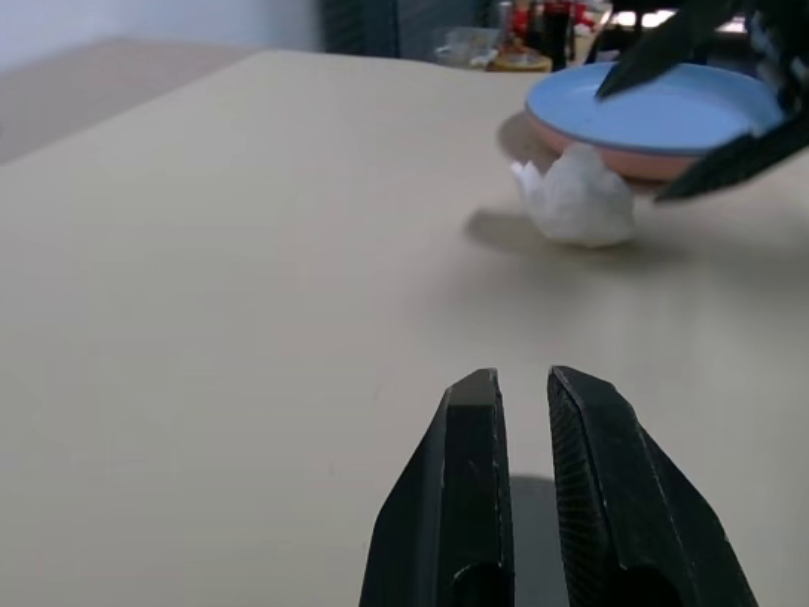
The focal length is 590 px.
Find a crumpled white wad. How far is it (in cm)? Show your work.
Pixel: (585, 195)
Edge pixels: (527, 213), (627, 184)
Span in the image = √((627 - 527)² + (213 - 184)²) = 104 px
Actual span ≈ 5.4 cm
Depth = focal length × actual span / span in the image = 590 × 5.4 / 104 = 30.6 cm
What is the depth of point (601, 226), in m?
0.306
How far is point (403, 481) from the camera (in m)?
0.071
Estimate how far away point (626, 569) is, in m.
0.058
